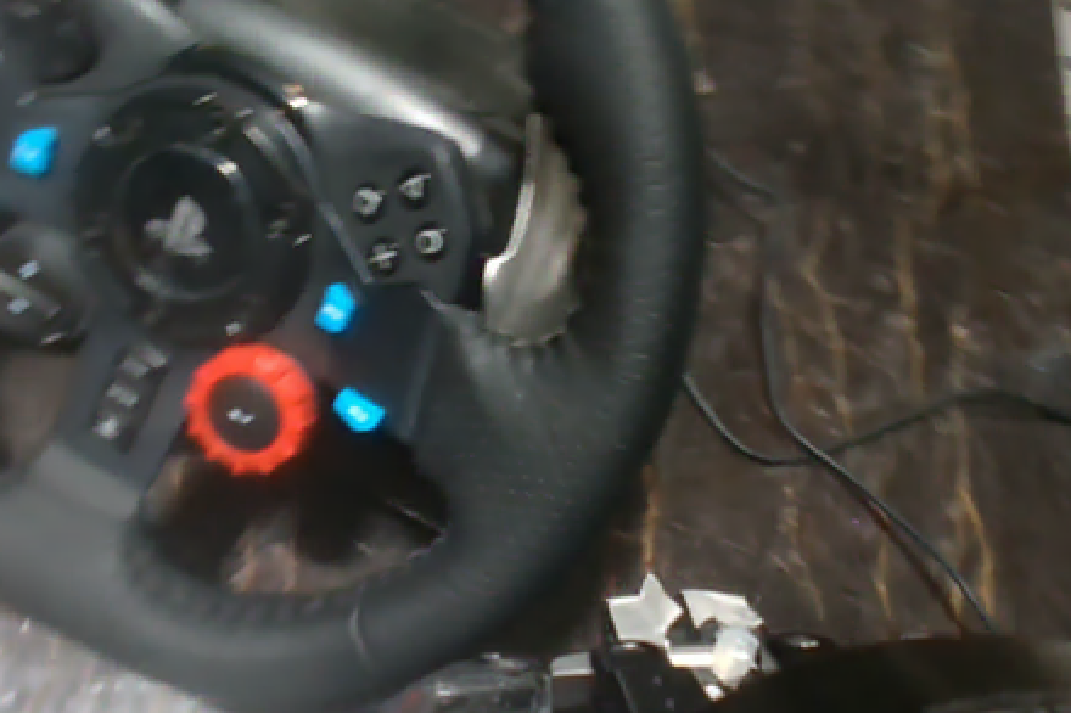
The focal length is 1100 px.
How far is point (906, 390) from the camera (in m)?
0.510
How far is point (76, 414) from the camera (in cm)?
32.4
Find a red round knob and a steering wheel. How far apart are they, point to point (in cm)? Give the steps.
Red round knob: pixel (251, 402), depth ≈ 30.0 cm
Steering wheel: pixel (169, 171), depth ≈ 29.3 cm
Gap in the image plane ≈ 6.5 cm
Depth gap = 30.0 - 29.3 = 0.7 cm
Distance = √(gap in the image plane² + depth gap²) = √(6.5² + 0.7²) = 6.5 cm
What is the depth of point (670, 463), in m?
0.476
